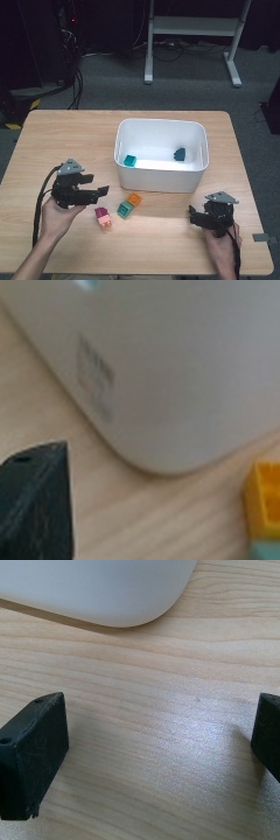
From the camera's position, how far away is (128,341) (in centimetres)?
18.1

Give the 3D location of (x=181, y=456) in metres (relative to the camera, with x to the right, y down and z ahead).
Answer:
(0.017, 0.015, 0.226)

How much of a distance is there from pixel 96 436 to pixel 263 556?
0.318ft

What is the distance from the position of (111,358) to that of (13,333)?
11.2cm

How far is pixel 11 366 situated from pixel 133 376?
10.6 cm

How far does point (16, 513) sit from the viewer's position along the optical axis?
0.076 metres

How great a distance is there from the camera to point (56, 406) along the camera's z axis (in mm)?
266

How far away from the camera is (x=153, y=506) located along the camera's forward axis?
240 mm

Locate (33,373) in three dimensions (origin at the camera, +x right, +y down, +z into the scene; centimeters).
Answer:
(-5.2, -2.3, 27.6)

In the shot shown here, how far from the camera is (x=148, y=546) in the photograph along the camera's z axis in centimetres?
22.9

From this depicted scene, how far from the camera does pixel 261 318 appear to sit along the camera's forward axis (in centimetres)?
16.5

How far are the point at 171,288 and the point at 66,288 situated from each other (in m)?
0.060

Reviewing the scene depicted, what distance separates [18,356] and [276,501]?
0.483 feet

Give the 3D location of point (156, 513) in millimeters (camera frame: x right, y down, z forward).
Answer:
(7, 42, 238)

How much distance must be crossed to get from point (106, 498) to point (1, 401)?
0.233 ft

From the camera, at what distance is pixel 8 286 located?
260mm

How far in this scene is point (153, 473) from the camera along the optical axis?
250 millimetres

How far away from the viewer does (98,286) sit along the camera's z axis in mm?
178
